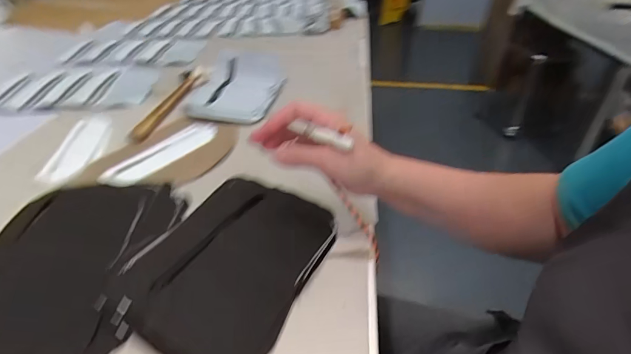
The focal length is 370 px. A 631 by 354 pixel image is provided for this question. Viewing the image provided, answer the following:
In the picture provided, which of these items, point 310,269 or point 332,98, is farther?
point 332,98

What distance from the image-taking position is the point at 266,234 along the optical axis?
40.8 centimetres

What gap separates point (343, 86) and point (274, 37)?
0.859ft

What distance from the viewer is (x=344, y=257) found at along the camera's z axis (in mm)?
383

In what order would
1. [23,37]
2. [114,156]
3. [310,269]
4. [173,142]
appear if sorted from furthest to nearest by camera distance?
[23,37]
[173,142]
[114,156]
[310,269]

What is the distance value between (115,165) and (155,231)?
0.192m

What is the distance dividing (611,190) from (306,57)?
0.812m

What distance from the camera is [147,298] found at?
0.326 m

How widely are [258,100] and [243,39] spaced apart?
1.767ft

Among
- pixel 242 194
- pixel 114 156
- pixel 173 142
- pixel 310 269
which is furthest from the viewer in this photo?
pixel 173 142

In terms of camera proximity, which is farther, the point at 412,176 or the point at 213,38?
the point at 213,38

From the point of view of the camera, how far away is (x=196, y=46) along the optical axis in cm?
107.2

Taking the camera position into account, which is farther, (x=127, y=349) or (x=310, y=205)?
(x=310, y=205)

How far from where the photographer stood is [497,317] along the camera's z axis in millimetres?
507

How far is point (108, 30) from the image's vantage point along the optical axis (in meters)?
1.223

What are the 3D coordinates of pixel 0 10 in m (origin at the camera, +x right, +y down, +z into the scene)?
(-1.011, -0.534, 1.182)

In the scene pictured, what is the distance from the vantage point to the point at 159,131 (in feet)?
2.035

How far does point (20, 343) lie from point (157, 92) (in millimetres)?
565

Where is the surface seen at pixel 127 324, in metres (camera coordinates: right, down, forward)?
(-0.163, 0.128, 0.319)

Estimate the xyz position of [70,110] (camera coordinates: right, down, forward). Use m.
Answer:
(-0.475, -0.130, 0.715)

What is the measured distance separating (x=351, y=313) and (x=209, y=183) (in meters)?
0.257

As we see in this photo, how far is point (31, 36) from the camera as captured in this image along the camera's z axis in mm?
1122

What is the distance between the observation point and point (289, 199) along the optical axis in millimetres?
444
